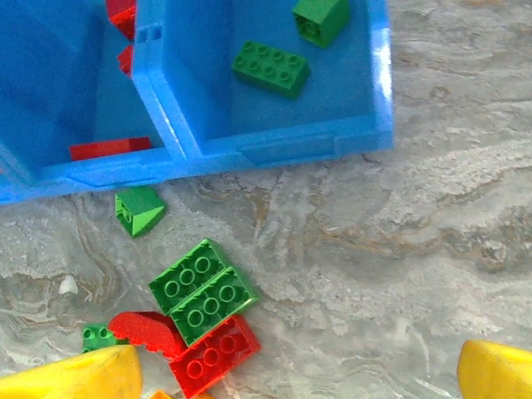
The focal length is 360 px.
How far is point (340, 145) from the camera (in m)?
0.27
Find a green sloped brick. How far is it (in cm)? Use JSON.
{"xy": [139, 209], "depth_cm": 31.0}
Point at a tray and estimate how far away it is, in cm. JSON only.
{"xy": [276, 149], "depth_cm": 27.2}
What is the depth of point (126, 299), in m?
0.32
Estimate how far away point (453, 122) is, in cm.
29.3
